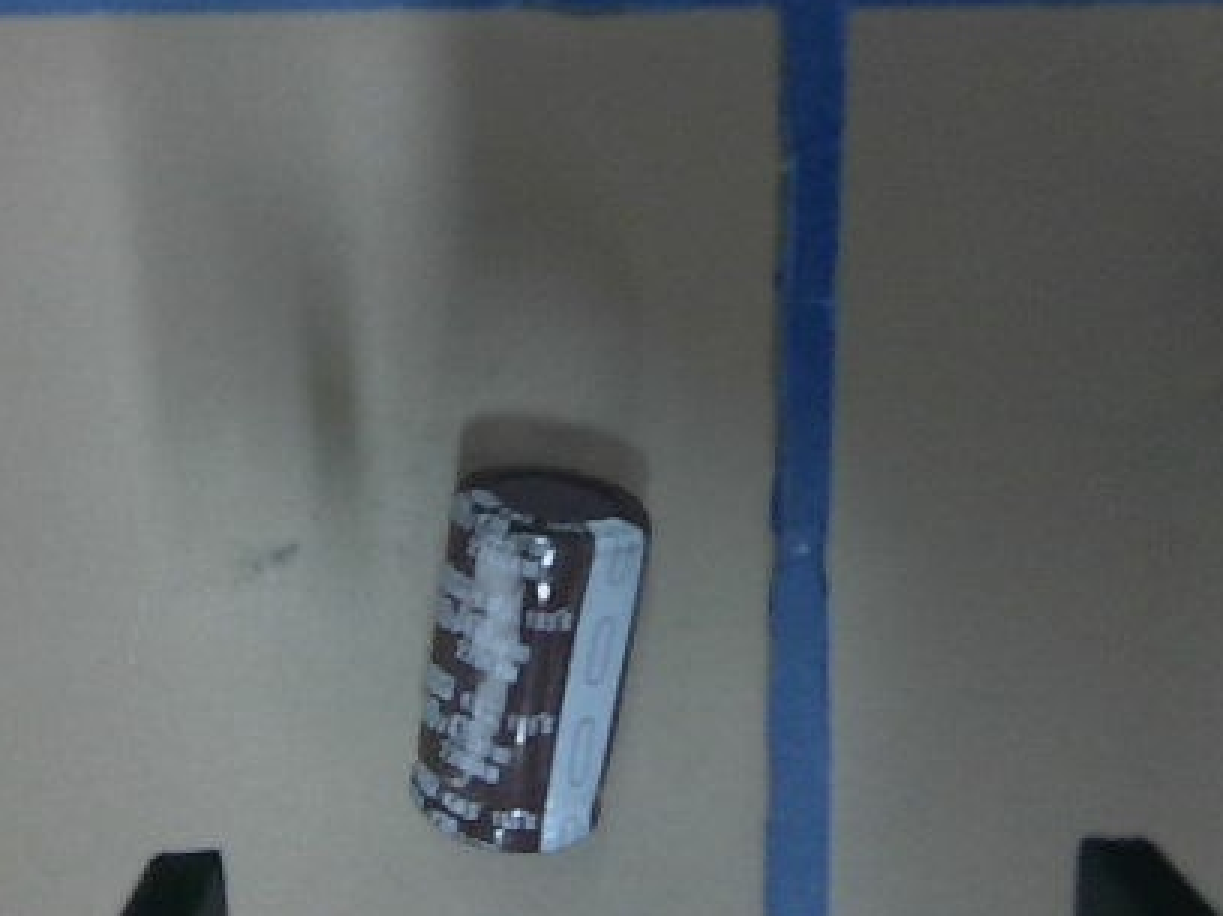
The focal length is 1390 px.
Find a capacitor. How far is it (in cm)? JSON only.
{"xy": [545, 554], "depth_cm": 19.6}
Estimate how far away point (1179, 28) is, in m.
0.20
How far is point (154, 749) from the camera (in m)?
0.23
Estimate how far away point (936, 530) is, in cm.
21.9
